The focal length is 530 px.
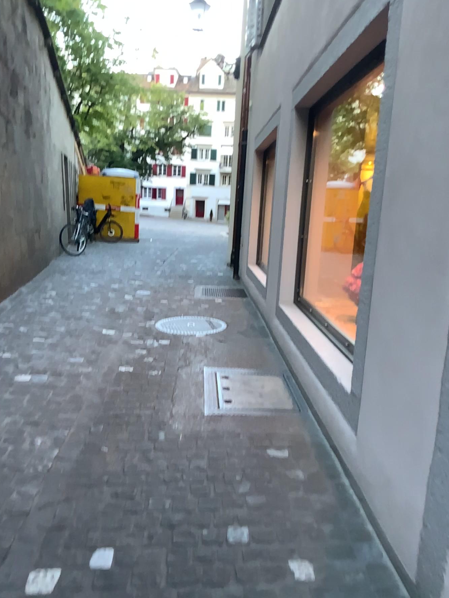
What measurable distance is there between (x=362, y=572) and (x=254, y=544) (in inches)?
15.3

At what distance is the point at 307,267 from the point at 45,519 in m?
3.25

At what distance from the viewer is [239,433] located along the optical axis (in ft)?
9.46

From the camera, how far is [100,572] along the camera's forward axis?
1.81 metres

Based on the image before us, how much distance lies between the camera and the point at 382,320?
6.86 feet

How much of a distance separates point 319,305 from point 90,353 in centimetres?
186

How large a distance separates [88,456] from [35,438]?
1.17 ft

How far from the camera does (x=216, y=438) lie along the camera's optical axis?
2815mm

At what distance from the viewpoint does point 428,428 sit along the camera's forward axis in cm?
163

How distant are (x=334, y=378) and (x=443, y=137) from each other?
1581 mm

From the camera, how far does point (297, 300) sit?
16.0 ft

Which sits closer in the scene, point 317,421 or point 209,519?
point 209,519

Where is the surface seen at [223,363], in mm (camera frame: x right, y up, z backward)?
(-3, -498, -4140)

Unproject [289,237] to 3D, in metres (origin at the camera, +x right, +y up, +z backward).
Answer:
(0.60, 0.57, -4.93)

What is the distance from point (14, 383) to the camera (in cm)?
351

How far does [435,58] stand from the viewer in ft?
5.52

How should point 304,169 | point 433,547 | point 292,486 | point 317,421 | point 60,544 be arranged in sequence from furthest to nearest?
1. point 304,169
2. point 317,421
3. point 292,486
4. point 60,544
5. point 433,547

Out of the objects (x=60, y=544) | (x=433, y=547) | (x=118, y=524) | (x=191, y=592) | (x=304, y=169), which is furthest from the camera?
(x=304, y=169)

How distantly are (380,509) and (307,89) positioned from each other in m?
2.91

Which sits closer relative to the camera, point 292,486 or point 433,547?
point 433,547

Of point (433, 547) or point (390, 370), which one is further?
point (390, 370)

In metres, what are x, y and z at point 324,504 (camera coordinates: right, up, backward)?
(0.42, -0.86, -2.24)

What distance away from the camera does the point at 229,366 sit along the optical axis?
4.08 metres
